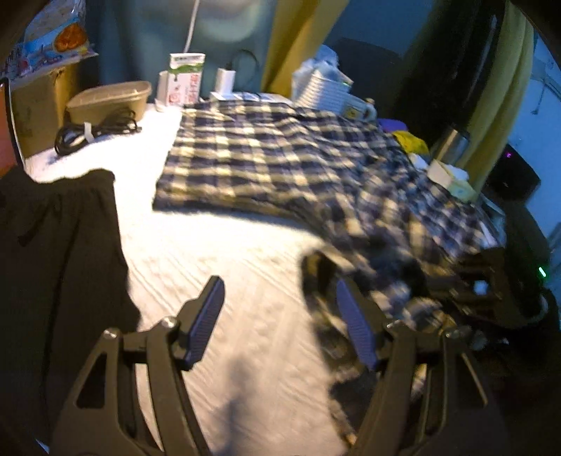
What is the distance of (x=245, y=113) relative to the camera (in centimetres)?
35.4

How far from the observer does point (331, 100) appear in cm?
42.3

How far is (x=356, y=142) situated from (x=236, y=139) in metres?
0.241

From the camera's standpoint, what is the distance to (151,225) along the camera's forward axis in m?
0.173

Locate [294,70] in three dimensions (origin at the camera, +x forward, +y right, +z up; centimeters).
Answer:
(41.1, 3.3, 37.1)

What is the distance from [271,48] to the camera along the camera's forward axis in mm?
357

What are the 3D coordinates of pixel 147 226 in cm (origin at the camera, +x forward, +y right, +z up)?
(17.1, -12.3, 0.0)

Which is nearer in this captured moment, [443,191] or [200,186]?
[200,186]

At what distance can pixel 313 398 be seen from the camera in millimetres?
118

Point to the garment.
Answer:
(53, 252)

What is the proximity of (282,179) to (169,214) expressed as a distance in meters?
0.140

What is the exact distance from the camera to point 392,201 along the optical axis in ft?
0.909

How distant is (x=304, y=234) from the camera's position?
22.1 centimetres

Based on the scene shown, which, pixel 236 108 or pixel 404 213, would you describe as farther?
pixel 236 108

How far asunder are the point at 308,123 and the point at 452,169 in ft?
1.260

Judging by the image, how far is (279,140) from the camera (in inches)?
12.66

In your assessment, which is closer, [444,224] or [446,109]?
[444,224]

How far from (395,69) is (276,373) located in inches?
46.93
